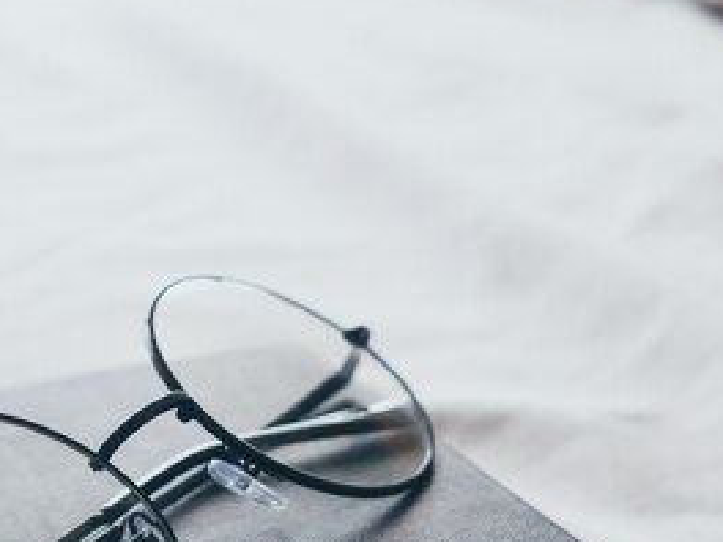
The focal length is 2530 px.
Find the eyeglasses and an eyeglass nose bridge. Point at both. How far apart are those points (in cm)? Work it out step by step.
Eyeglasses: at (67, 529), depth ≈ 37.0 cm
Eyeglass nose bridge: at (149, 417), depth ≈ 38.8 cm
Difference in the image plane ≈ 2.0 cm
Depth difference = 38.8 − 37.0 = 1.8 cm
Straight-line distance = √(difference in the image plane² + depth difference²) = √(2.0² + 1.8²) = 2.7 cm
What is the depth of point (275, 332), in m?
0.443
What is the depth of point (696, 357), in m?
0.496
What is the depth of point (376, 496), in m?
0.395
